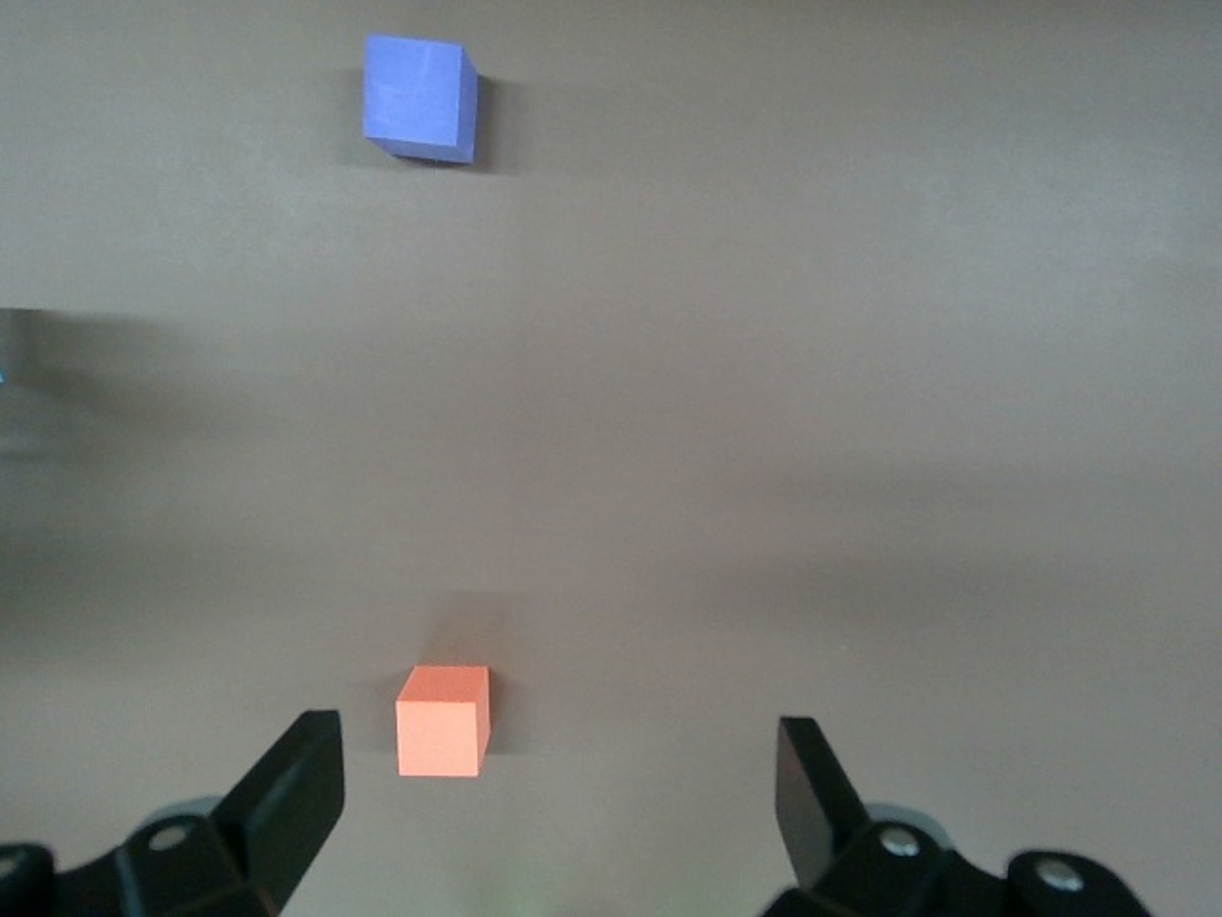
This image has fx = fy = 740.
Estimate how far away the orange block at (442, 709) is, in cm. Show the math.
Physical size ≈ 8.2 cm
Edge pixels: (442, 667), (442, 776)
Size in the image = 776 − 667 = 109 px
Depth = focal length × physical size ÷ size in the image = 740 × 8.2 ÷ 109 = 55.7 cm
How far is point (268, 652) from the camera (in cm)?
60.2
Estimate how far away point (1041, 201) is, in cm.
53.7
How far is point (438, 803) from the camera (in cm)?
63.5
